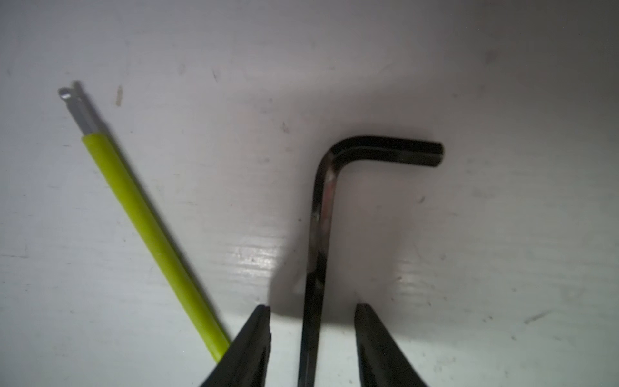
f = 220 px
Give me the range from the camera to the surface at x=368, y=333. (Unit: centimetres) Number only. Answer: 7.7
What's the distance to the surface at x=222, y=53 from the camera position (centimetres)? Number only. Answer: 7.7
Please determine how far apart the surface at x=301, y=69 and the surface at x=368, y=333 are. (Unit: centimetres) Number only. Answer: 9.0
